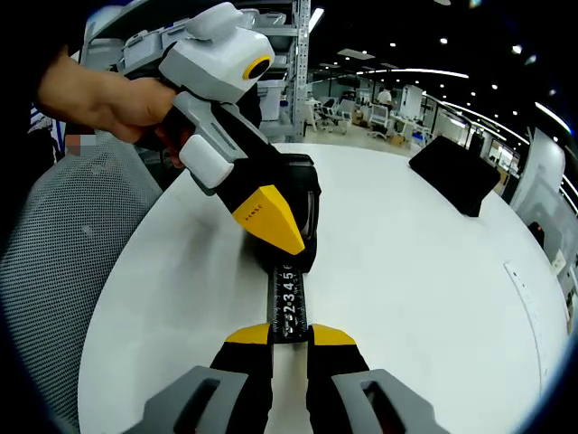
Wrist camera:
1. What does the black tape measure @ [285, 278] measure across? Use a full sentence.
The breadth of the black tape measure @ [285, 278] is about 2.3 centimeters.
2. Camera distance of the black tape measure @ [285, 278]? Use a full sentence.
The black tape measure @ [285, 278] appears at a camera distance of 14.8 centimeters.
